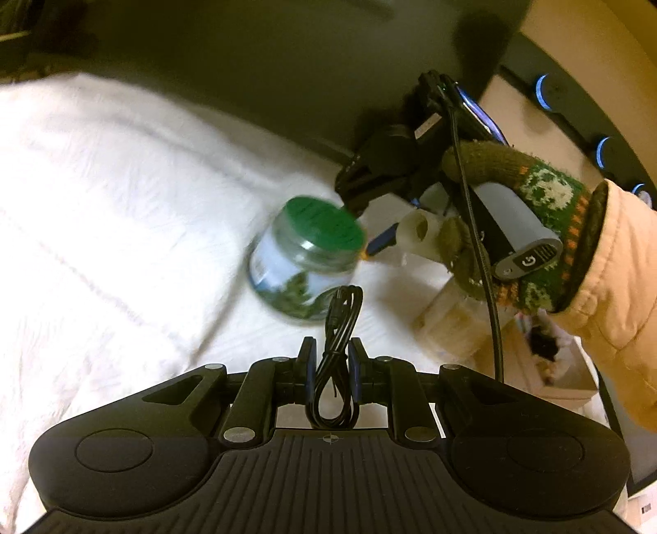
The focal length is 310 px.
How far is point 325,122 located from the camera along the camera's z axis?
29.0 cm

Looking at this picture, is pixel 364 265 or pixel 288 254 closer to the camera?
pixel 288 254

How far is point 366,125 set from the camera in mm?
285

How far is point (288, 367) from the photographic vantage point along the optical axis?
10.2 cm

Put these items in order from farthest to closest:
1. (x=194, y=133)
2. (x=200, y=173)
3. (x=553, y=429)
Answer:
(x=194, y=133) → (x=200, y=173) → (x=553, y=429)

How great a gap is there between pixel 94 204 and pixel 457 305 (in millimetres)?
321

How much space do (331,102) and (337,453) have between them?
305 millimetres

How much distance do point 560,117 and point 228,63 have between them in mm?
467

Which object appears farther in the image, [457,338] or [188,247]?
[457,338]

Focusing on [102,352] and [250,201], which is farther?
[250,201]

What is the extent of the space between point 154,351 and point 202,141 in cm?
24.5

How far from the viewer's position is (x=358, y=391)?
98 millimetres

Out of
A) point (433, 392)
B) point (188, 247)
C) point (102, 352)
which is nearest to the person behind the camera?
point (433, 392)

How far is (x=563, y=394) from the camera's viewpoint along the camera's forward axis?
8.81 inches

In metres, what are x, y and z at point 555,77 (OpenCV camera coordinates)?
(0.333, -0.290, 0.292)

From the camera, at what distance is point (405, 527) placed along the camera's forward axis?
3.5cm

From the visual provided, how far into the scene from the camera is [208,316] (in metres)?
0.184

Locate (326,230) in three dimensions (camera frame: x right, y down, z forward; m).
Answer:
(-0.004, -0.029, 0.207)

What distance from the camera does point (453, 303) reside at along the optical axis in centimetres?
26.5

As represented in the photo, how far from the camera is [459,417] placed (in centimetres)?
6.9

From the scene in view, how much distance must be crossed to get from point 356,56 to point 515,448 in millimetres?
320

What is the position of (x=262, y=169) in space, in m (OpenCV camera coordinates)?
(-0.081, -0.121, 0.338)

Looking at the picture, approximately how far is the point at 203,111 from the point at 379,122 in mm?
222
